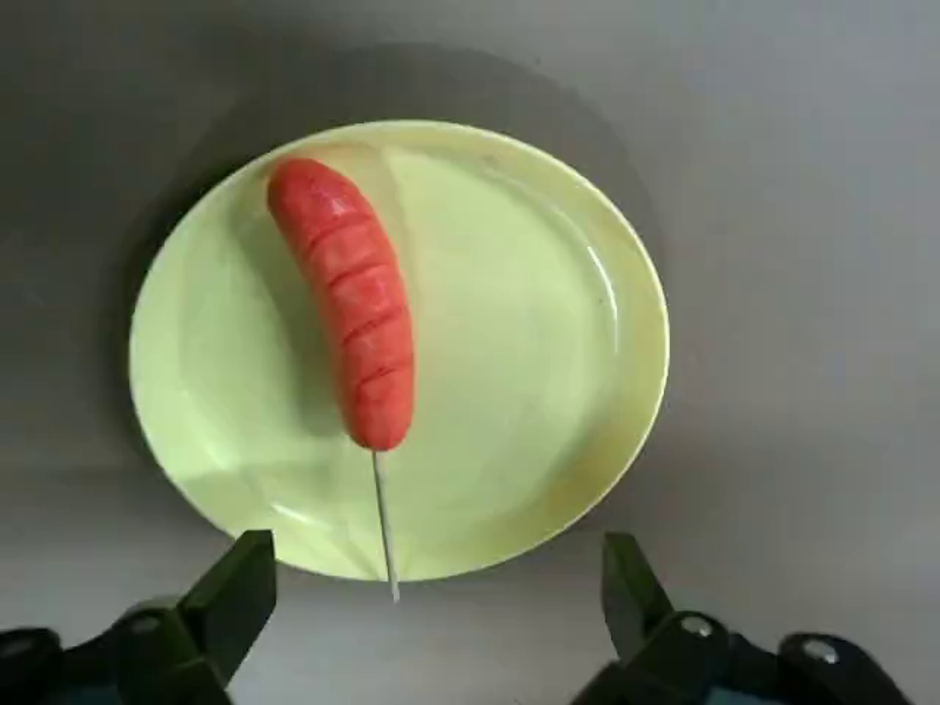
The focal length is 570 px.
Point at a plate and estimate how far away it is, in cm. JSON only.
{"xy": [542, 426], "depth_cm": 23.7}
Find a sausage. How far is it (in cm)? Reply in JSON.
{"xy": [353, 303], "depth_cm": 17.3}
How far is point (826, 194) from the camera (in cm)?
20.5
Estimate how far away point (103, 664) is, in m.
0.089
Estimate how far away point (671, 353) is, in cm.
23.1
